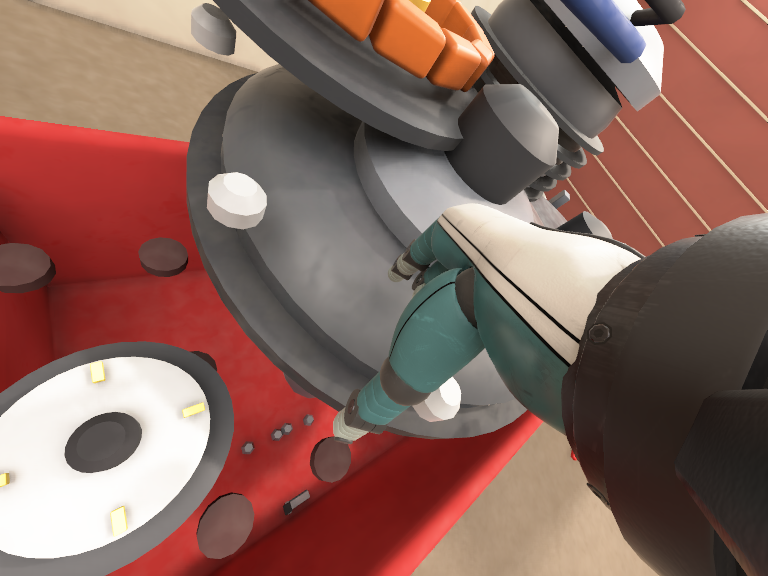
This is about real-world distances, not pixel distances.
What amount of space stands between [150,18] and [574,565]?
2782 mm

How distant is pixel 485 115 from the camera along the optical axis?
0.865ft

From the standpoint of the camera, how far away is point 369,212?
0.924ft

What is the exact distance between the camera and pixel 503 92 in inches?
10.40

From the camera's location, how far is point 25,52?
89.1cm

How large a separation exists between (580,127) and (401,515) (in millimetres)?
707

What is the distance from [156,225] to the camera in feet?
2.01

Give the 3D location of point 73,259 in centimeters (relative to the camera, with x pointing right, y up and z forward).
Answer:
(-67.3, 6.2, 60.5)

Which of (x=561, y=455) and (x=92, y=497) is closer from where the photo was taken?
(x=92, y=497)

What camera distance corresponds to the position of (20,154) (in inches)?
15.65

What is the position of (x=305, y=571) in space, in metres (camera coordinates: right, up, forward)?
(-0.125, -0.451, 0.444)

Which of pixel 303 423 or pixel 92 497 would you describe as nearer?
pixel 92 497

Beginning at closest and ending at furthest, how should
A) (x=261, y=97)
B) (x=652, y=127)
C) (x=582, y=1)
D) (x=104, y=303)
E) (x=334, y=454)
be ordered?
(x=582, y=1) → (x=261, y=97) → (x=334, y=454) → (x=104, y=303) → (x=652, y=127)

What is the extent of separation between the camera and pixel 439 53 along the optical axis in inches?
9.14

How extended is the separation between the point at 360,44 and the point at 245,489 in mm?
875

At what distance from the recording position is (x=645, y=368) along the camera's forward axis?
37 mm

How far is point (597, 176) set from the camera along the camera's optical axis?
7.023 ft

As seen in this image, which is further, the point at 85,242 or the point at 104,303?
the point at 104,303

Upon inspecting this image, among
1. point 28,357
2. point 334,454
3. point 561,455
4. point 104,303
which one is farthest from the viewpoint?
point 561,455

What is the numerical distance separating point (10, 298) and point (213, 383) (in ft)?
1.53

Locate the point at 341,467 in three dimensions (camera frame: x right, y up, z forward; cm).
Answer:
(-5.7, -24.3, 37.7)

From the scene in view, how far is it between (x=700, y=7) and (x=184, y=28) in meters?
2.82

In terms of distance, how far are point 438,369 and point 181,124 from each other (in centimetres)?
142.2
